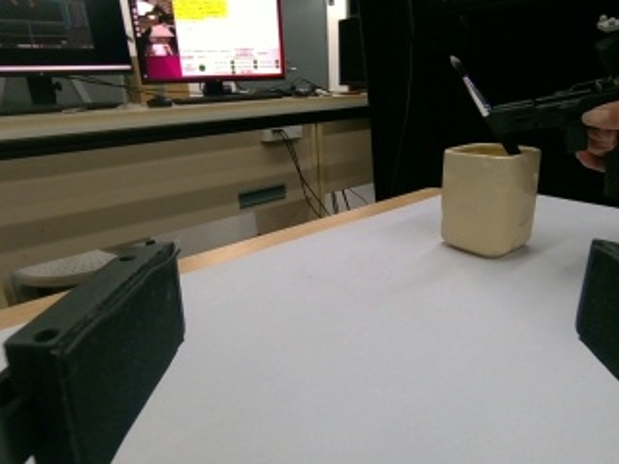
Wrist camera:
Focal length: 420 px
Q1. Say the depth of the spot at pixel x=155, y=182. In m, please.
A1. 1.43 m

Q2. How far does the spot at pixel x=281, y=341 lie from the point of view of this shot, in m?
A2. 0.33 m

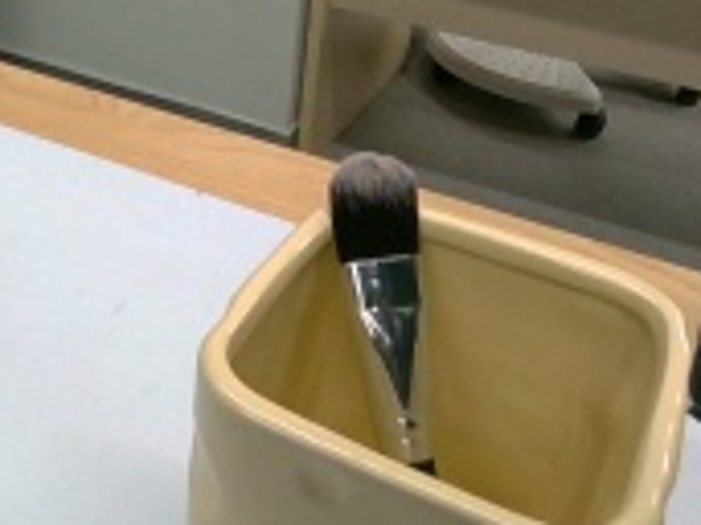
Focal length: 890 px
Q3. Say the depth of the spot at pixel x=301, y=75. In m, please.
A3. 1.53 m

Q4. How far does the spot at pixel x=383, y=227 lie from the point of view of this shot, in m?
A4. 0.20 m

